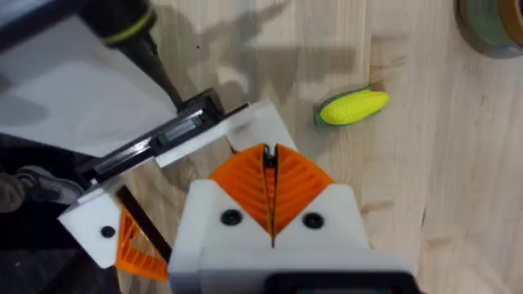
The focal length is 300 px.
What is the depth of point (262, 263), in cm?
9.8
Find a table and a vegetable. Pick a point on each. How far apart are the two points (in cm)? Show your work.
Table: pixel (409, 203), depth ~ 41.7 cm
Vegetable: pixel (351, 106), depth ~ 35.2 cm
Gap in the image plane ~ 16.2 cm
Depth gap = 41.7 - 35.2 = 6.5 cm
Total distance = sqrt(gap in the image plane**2 + depth gap**2) = sqrt(16.2**2 + 6.5**2) = 17.5 cm
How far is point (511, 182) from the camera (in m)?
0.41
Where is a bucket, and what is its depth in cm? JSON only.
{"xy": [494, 24], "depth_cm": 29.6}
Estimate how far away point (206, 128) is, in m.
0.19
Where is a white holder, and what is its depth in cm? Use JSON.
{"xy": [244, 122], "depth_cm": 20.0}
